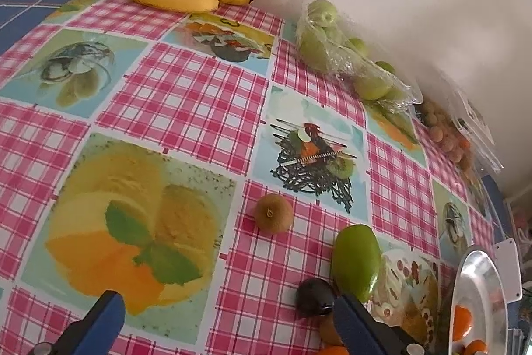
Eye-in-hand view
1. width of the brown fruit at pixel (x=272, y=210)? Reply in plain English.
About 24 millimeters, judging by the image.
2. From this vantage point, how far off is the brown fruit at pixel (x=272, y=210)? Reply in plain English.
163 millimeters.
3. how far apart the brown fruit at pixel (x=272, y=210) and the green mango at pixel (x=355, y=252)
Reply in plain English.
It's about 62 millimeters.
